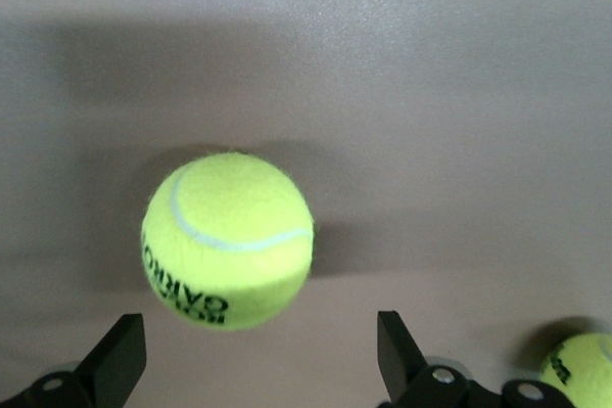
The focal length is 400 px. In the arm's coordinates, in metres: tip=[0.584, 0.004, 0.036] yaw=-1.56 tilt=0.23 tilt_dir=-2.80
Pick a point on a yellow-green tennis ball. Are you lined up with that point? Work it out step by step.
Yellow-green tennis ball: pixel (576, 368)
Spot straight below the gripper: (259, 267)
Gap right in the image ≈ 0.165 m
Gap up in the image ≈ -0.056 m
Image right, in the arm's axes = (cos(yaw), sin(yaw)) = (cos(-1.56), sin(-1.56)) = (0.011, -1.000)
Image up, in the arm's axes = (-sin(yaw), cos(yaw)) = (1.000, 0.011)
Move = gap right × image right + gap up × image up = 0.165 × (0.011, -1.000) + (-0.056) × (1.000, 0.011) = (-0.054, -0.166) m
Goal = tip + move = (0.584, 0.004) + (-0.054, -0.166) = (0.530, -0.162) m
Length of the move = √((-0.054)² + (-0.166)²) = 0.175 m
Lined up (within 0.02 m)? 0.175 ≥ 0.02, so no
